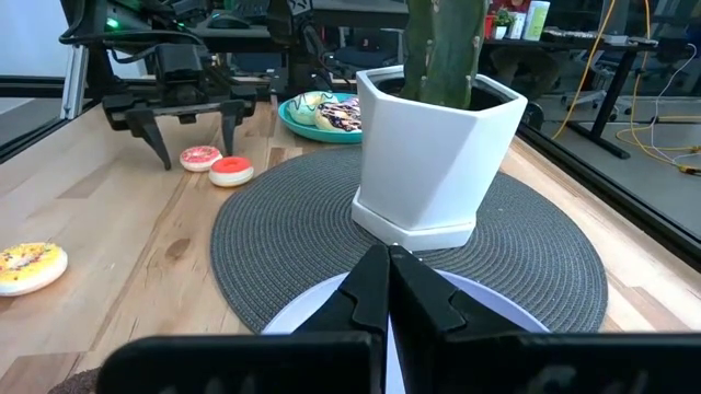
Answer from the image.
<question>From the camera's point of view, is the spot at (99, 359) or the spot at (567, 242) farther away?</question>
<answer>the spot at (567, 242)</answer>
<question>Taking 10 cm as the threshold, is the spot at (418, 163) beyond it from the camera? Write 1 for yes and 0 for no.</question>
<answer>1</answer>
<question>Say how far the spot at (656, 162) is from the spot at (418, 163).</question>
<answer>287.8 cm</answer>
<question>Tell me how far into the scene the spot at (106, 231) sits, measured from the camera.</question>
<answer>33.5 cm</answer>
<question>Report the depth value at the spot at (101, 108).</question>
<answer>62.6 cm</answer>
